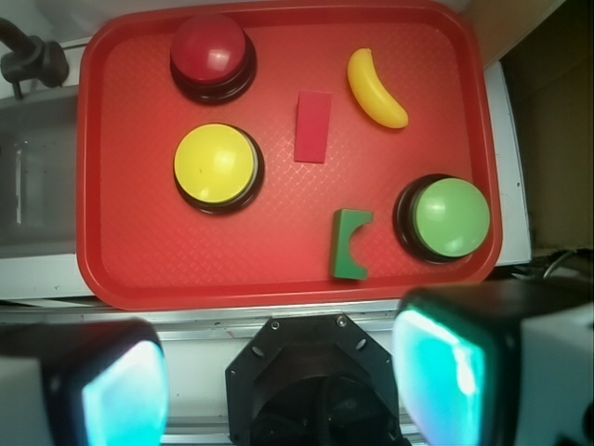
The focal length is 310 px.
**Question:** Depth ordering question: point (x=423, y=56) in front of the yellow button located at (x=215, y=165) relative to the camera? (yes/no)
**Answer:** no

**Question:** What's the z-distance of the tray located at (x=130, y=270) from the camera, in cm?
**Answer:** 29.0

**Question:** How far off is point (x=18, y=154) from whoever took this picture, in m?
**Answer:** 0.313

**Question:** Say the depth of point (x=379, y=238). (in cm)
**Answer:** 29.0

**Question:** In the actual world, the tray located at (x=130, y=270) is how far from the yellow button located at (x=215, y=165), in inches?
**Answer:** 5.2

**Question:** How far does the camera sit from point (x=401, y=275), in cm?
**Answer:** 28.7

